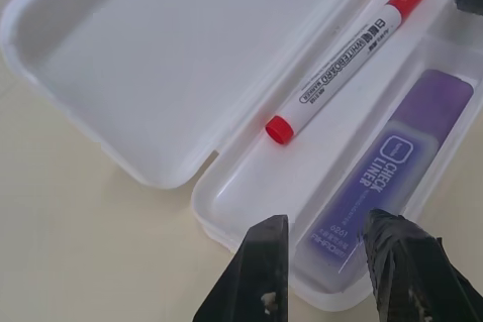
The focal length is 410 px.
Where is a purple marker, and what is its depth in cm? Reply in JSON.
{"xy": [388, 175], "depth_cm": 18.3}
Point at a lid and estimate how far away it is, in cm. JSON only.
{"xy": [161, 46], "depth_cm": 17.0}
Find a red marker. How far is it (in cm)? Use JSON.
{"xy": [327, 80], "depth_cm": 20.8}
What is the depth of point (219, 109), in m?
0.202
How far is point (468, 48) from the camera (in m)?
0.209
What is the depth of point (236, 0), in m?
0.186
